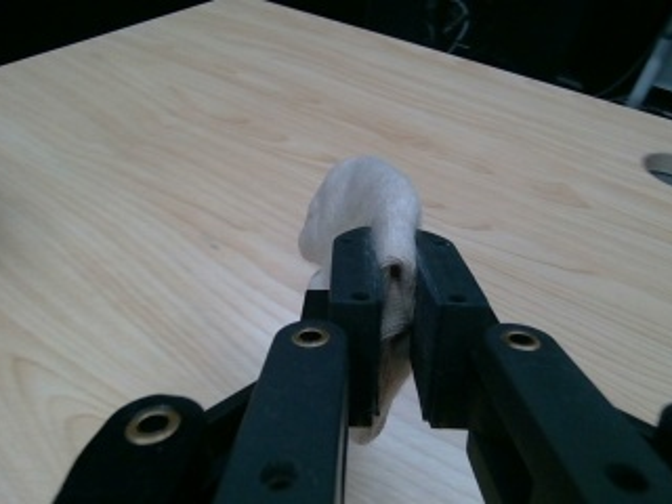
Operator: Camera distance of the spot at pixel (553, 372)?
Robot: The depth is 6.2 cm.
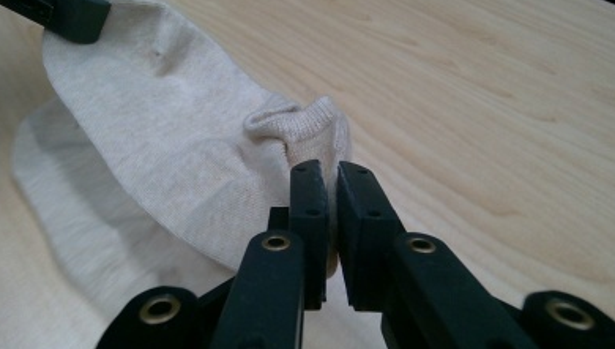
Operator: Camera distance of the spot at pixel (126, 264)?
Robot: The depth is 15.4 cm.
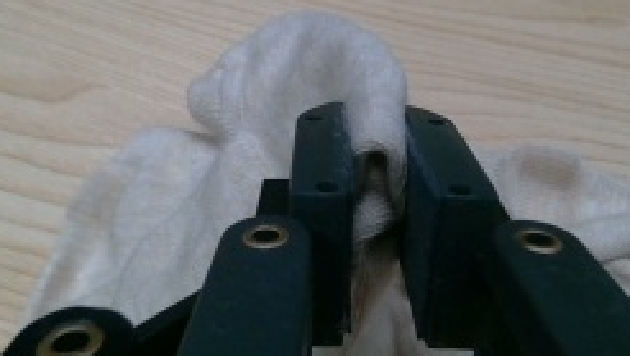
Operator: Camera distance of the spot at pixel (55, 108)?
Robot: The depth is 18.8 cm.
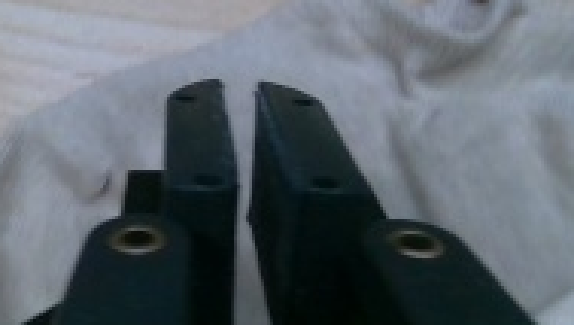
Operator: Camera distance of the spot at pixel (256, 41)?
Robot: The depth is 15.8 cm.
